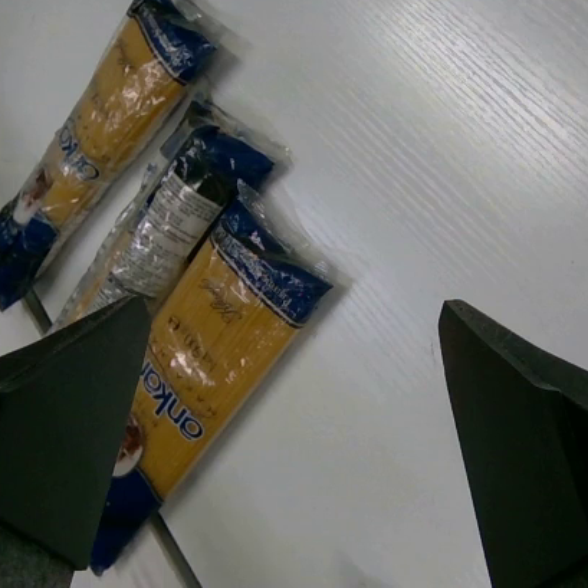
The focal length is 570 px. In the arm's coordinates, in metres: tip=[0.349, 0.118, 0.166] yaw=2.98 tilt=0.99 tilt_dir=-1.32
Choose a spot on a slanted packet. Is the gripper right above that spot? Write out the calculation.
Slanted packet: pixel (158, 52)
Spot straight below the gripper: (467, 278)
Offset right in the picture ≈ -0.183 m
Offset up in the picture ≈ 0.135 m
Picture right, in the arm's axes = (cos(yaw), sin(yaw)) = (cos(2.98), sin(2.98)) = (-0.987, 0.161)
Picture up, in the arm's axes = (-sin(yaw), cos(yaw)) = (-0.161, -0.987)
Move = offset right × picture right + offset up × picture up = -0.183 × (-0.987, 0.161) + 0.135 × (-0.161, -0.987) = (0.159, -0.163) m
Target = tip + move = (0.349, 0.118) + (0.159, -0.163) = (0.508, -0.045) m
Distance to move = √(0.159² + (-0.163)²) = 0.228 m
Lined up (within 0.02 m)? 0.228 ≥ 0.02, so no
